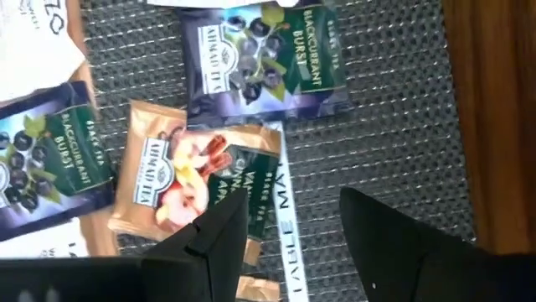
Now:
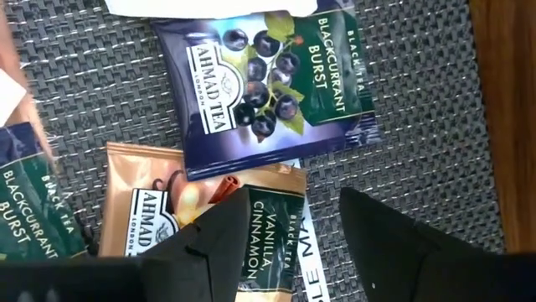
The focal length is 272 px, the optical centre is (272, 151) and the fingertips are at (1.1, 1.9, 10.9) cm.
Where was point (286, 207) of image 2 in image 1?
[265, 165]
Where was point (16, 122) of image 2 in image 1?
[75, 80]
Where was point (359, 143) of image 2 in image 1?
[334, 113]
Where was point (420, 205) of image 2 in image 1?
[390, 175]
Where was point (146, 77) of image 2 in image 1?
[169, 52]
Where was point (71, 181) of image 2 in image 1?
[106, 126]
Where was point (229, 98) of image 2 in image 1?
[226, 67]
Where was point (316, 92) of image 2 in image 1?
[297, 67]
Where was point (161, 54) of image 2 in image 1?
[181, 34]
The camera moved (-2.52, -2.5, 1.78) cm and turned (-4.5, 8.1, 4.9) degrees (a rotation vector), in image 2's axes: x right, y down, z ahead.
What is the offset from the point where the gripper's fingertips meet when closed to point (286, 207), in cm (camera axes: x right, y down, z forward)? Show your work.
In image 1: (265, 165)
Lens distortion: small
Without the rotation = (265, 165) rotated by (4.5, -8.1, -4.9) degrees = (227, 146)
Shift in y = 146 - 207 = -61 px
Pixels from centre = 146 - 151 = -5 px
Depth = (focal length * move down - pixels from centre * move ahead) / shift = (272 * (-2.5) - (-5) * 1.78) / (-61) = (-680 - (-8.9)) / (-61) = -671.1 / (-61) = 11.0 cm
Right of the camera = (x - centre x) * depth / focal length = (286 - 272) * 11.0 / 272 = 0.6 cm
Down from the camera = (y - centre y) * depth / focal length = (207 - 151) * 11.0 / 272 = 2.3 cm
From the fingertips = (right, down, depth) - fingertips = (0.6, 2.3, 11.0) - (1.1, 1.9, 10.9) = (-0.5, 0.4, 0.1) cm
Is that point where the fingertips would close? yes
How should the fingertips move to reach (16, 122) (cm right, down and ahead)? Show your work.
In image 1: (75, 80)
Lens distortion: small
Without the rotation = (75, 80) rotated by (4.5, -8.1, -4.9) degrees = (-4, 67)
Shift in y = 67 - 122 = -55 px
Pixels from centre = 67 - 151 = -84 px
Depth = (focal length * move down - pixels from centre * move ahead) / shift = (272 * (-2.5) - (-84) * 1.78) / (-55) = (-680 - (-149.52)) / (-55) = -530.48 / (-55) = 9.6 cm
Right of the camera = (x - centre x) * depth / focal length = (16 - 272) * 9.6 / 272 = -9.0 cm
Down from the camera = (y - centre y) * depth / focal length = (122 - 151) * 9.6 / 272 = -1.0 cm
From the fingertips = (right, down, depth) - fingertips = (-9.0, -1.0, 9.6) - (1.1, 1.9, 10.9) = (-10.1, -2.9, -1.3) cm
Is that point where the fingertips would close? no
